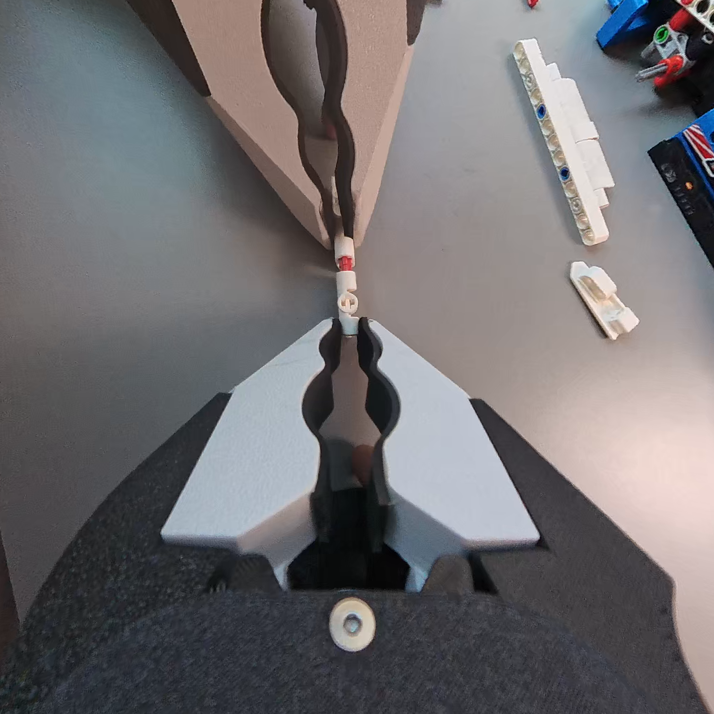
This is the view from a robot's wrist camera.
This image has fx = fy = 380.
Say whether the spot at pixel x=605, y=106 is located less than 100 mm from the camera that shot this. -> no
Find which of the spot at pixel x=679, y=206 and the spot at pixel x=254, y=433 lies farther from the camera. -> the spot at pixel x=679, y=206
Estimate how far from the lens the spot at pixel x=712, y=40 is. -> 174 mm
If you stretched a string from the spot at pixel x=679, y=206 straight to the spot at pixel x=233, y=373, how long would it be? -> 229 mm
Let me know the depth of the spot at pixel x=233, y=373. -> 148 mm
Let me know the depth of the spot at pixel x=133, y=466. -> 138 mm
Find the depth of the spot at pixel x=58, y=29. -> 151 mm
